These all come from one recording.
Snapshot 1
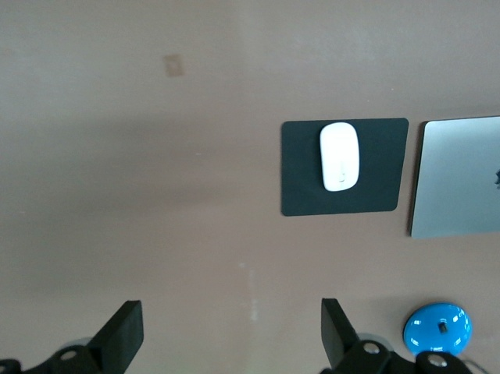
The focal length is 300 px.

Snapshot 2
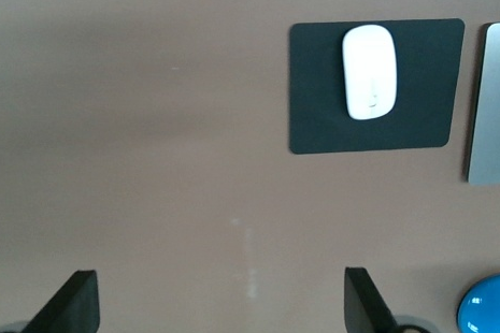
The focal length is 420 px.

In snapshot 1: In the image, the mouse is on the right.
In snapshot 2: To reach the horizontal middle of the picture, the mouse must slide left.
